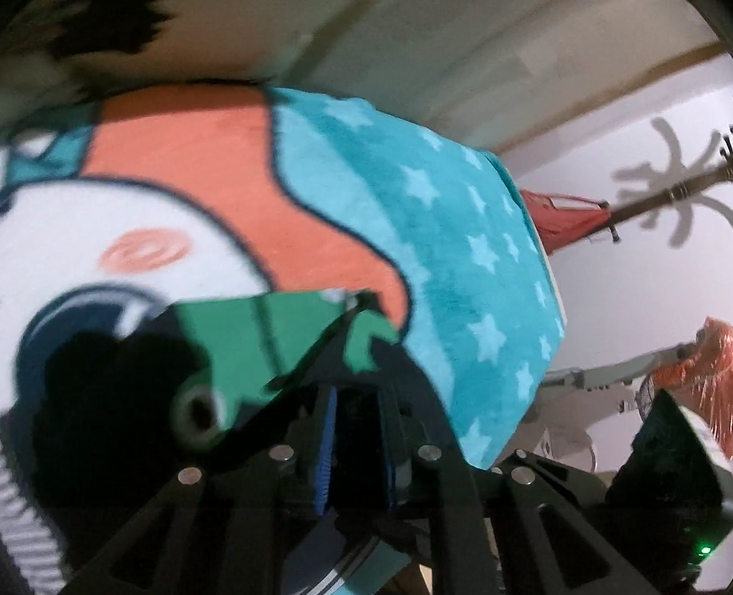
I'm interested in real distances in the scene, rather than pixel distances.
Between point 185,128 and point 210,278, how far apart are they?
10.7 centimetres

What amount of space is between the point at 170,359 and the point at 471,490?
0.419 feet

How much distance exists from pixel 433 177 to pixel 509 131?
12.11 inches

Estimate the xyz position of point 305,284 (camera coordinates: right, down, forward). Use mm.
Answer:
(-37, -8, 182)

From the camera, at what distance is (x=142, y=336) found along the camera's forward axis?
11.0 cm

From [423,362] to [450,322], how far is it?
5.6 centimetres

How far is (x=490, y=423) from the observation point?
10.29 inches

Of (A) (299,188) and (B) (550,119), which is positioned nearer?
(A) (299,188)

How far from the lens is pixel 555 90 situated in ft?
1.148

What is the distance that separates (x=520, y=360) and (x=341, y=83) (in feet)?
1.250

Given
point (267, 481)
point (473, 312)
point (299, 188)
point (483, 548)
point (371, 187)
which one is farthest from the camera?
point (473, 312)

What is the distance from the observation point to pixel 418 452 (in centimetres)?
7.4

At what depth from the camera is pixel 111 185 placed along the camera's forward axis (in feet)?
0.371

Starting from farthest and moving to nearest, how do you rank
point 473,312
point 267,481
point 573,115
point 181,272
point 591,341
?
point 591,341
point 573,115
point 473,312
point 181,272
point 267,481

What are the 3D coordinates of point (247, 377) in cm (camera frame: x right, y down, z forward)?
(-5.7, 3.8, 13.3)

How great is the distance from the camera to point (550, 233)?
696 millimetres

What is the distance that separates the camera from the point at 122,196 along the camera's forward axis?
0.384 feet

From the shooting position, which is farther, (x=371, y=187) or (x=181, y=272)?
(x=371, y=187)

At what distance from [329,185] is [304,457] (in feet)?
0.636

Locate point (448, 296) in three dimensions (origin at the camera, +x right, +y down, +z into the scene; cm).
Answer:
(7.6, -0.1, 27.4)

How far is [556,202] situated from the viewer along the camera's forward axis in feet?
2.396

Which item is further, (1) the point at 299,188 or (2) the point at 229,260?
(1) the point at 299,188

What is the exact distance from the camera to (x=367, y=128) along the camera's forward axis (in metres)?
0.270
